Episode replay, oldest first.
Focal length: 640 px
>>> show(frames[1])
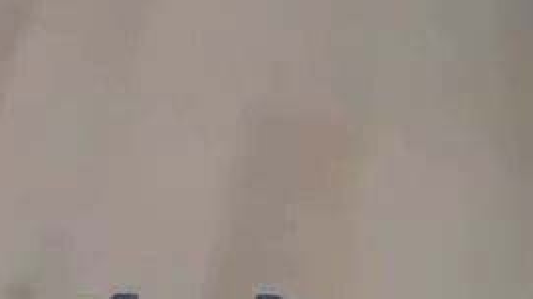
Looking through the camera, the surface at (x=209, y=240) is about twenty-two centimetres away.
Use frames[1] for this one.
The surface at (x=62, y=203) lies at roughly twenty-two centimetres from the camera.
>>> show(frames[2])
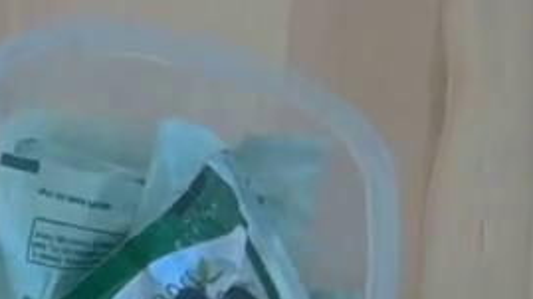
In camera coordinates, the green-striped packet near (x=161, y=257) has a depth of eleven centimetres.
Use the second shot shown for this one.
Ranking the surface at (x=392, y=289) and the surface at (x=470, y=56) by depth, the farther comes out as the surface at (x=470, y=56).
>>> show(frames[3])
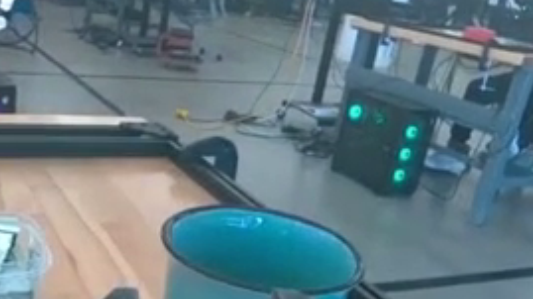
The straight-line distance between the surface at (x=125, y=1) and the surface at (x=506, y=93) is two hundred ninety centimetres.
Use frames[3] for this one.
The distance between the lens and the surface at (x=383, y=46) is four hundred fourteen centimetres.
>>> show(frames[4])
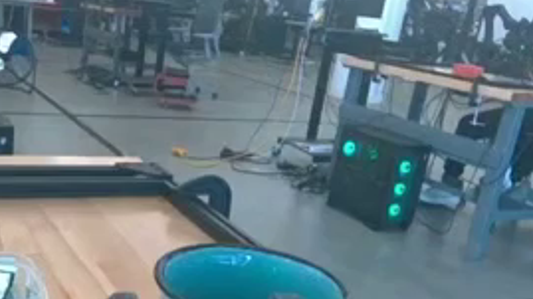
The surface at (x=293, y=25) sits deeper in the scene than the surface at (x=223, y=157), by one hundred sixteen centimetres.
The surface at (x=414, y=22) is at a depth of four hundred five centimetres.
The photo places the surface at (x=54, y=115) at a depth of four hundred twenty-four centimetres.
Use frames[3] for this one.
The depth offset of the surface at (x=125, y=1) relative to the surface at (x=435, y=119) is one hundred forty-six centimetres.
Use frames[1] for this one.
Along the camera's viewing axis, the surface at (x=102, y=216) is twenty-two centimetres out.
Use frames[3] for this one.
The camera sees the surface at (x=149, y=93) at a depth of four hundred twenty-six centimetres.
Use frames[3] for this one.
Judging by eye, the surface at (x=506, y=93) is three hundred seventy-five centimetres from the camera.
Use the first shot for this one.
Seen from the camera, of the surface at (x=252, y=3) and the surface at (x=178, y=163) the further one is the surface at (x=252, y=3).
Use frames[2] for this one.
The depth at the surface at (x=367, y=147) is nineteen centimetres.
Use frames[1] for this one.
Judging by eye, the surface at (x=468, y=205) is twenty-three centimetres from the camera.
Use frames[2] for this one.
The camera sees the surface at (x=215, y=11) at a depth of nineteen centimetres.
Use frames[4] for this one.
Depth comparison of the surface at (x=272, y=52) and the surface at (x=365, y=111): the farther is the surface at (x=272, y=52).
